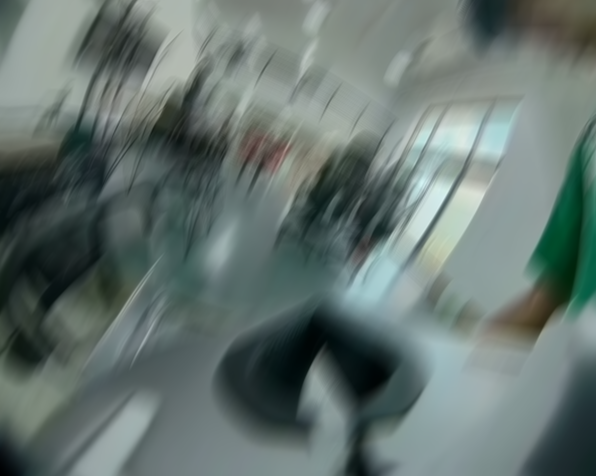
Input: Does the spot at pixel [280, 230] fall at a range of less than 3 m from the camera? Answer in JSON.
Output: {"value": true}
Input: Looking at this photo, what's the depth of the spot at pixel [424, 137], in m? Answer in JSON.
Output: {"value_m": 4.1}
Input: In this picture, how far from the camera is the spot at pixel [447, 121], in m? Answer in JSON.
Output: {"value_m": 3.2}
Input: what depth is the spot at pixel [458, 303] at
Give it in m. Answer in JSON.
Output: {"value_m": 2.0}
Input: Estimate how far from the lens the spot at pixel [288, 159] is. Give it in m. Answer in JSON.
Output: {"value_m": 5.5}
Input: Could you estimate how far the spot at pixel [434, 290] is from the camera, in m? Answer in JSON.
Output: {"value_m": 2.5}
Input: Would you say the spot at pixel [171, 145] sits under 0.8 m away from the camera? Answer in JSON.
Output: {"value": false}
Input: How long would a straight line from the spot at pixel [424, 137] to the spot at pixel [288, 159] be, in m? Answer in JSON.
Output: {"value_m": 4.5}
